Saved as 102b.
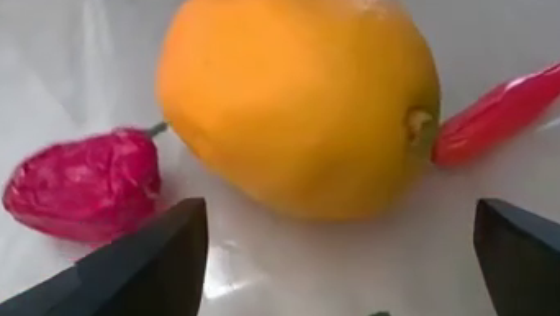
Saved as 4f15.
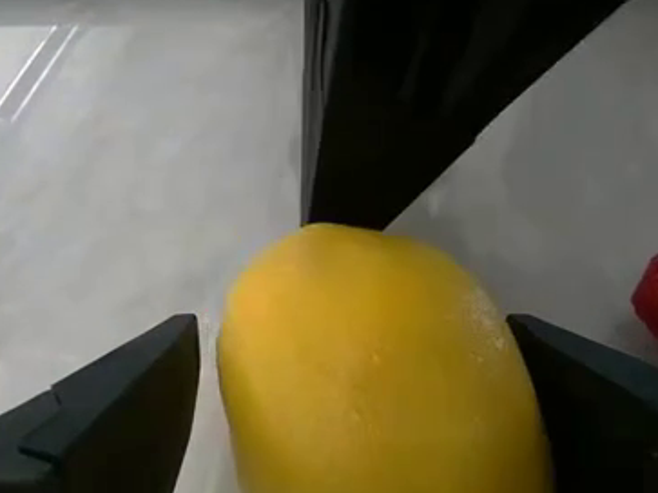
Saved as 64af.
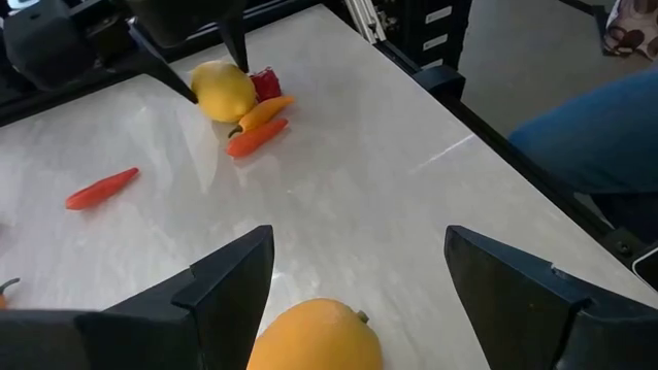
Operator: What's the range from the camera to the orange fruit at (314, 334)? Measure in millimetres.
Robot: The orange fruit at (314, 334) sits 145 millimetres from the camera.
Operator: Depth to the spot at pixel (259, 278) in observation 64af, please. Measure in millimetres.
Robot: From the lens, the spot at pixel (259, 278) in observation 64af is about 89 millimetres away.
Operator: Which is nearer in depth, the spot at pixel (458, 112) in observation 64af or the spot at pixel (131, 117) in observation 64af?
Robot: Of the two, the spot at pixel (458, 112) in observation 64af and the spot at pixel (131, 117) in observation 64af, the one nearest the camera is the spot at pixel (458, 112) in observation 64af.
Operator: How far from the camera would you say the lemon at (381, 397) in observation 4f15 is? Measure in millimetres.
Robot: Seen from the camera, the lemon at (381, 397) in observation 4f15 lies at a depth of 82 millimetres.
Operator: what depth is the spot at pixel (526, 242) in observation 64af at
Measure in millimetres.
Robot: The spot at pixel (526, 242) in observation 64af has a depth from the camera of 207 millimetres.
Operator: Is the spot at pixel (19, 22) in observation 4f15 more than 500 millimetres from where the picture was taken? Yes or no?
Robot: No
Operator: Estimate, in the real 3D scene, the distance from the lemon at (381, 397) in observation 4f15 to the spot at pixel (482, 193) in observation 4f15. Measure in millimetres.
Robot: Between the lemon at (381, 397) in observation 4f15 and the spot at pixel (482, 193) in observation 4f15, the distance is 94 millimetres.
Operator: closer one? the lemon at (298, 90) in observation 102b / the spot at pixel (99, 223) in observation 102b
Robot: Looking at the lemon at (298, 90) in observation 102b and the spot at pixel (99, 223) in observation 102b, what sits nearer the lens is the lemon at (298, 90) in observation 102b.
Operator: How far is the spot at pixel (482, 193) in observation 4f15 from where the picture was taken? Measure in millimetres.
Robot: The depth at the spot at pixel (482, 193) in observation 4f15 is 161 millimetres.
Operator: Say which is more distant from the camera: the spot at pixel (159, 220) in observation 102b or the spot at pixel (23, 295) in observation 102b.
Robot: Of the spot at pixel (159, 220) in observation 102b and the spot at pixel (23, 295) in observation 102b, the one with the larger depth is the spot at pixel (159, 220) in observation 102b.
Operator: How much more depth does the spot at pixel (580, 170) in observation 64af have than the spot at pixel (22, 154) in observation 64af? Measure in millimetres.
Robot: From the viewpoint, the spot at pixel (580, 170) in observation 64af is farther than the spot at pixel (22, 154) in observation 64af by approximately 134 millimetres.
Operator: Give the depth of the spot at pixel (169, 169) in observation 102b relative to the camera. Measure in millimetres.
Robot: The spot at pixel (169, 169) in observation 102b lies at roughly 160 millimetres from the camera.
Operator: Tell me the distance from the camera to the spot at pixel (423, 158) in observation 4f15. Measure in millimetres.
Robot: Seen from the camera, the spot at pixel (423, 158) in observation 4f15 lies at a depth of 114 millimetres.
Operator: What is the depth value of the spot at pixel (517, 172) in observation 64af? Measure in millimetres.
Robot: In camera coordinates, the spot at pixel (517, 172) in observation 64af has a depth of 232 millimetres.
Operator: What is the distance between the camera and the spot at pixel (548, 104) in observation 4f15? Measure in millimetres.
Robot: Measured from the camera, the spot at pixel (548, 104) in observation 4f15 is 181 millimetres away.
